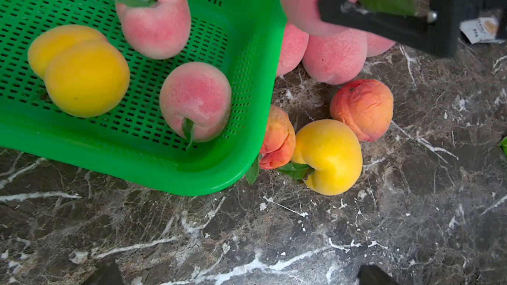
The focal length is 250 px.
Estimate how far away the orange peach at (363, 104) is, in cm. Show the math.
True size ≈ 7.3 cm
Opposite edges: (342, 87), (388, 126)
Size in pixels = √((388 - 342)² + (126 - 87)²) = 60 px
Distance from the camera = focal length × true size / size in pixels = 250 × 7.3 / 60 = 30.4 cm
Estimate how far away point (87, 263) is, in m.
0.250
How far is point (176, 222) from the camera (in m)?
0.278
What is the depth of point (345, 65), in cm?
30.6
